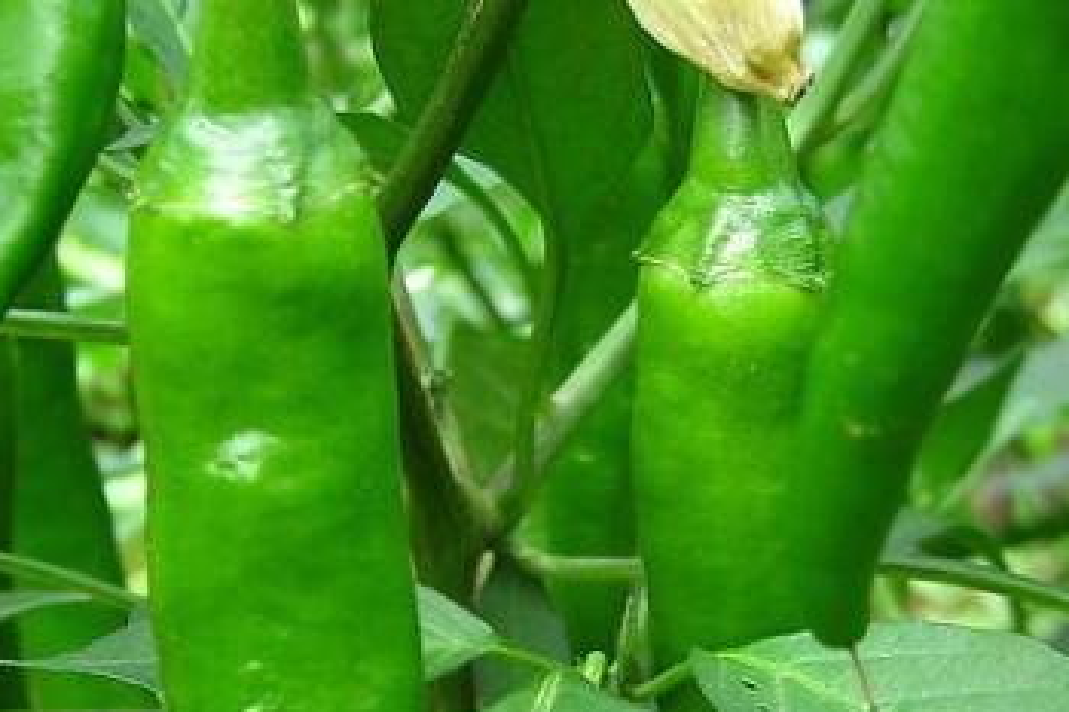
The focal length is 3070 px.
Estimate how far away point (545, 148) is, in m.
0.237
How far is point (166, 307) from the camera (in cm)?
19.6
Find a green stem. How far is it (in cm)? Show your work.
Pixel: (536, 383)
Endpoints: (511, 521), (557, 233)
Size in the image = √((557 - 511)² + (521 - 233)²) = 292 px
Actual size ≈ 2.4 cm
Distance = focal length · actual size / size in the image = 3070 · 2.4 / 292 = 25.2 cm
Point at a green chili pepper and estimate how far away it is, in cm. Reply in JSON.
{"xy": [90, 551], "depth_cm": 29.2}
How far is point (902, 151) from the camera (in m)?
0.174
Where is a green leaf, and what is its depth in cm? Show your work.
Pixel: (145, 667)
Endpoints: (16, 661), (493, 637)
Size in the image = √((493 - 16)² + (661 - 637)²) = 478 px
Actual size ≈ 3.4 cm
Distance = focal length · actual size / size in the image = 3070 · 3.4 / 478 = 21.8 cm
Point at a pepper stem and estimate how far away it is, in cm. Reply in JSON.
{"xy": [740, 142], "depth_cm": 21.2}
